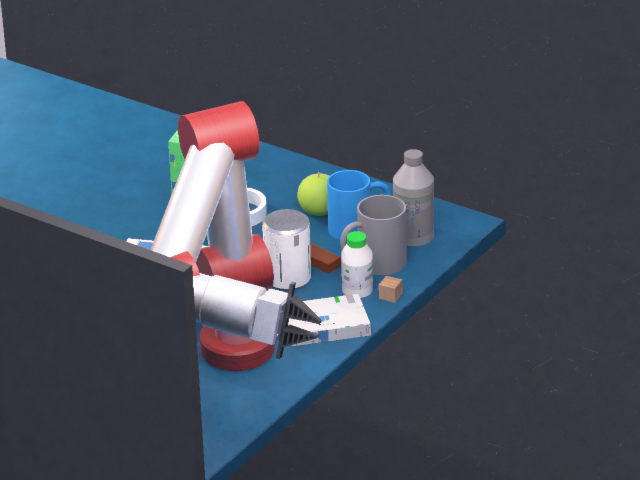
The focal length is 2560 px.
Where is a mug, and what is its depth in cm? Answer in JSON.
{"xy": [347, 198], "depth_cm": 413.2}
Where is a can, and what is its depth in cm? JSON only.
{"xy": [288, 247], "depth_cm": 400.9}
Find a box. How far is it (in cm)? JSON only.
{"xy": [336, 319], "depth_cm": 394.1}
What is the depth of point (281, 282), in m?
4.04
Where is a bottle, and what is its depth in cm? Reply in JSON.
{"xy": [357, 266], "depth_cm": 400.0}
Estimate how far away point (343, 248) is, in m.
4.06
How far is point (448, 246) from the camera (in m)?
4.15
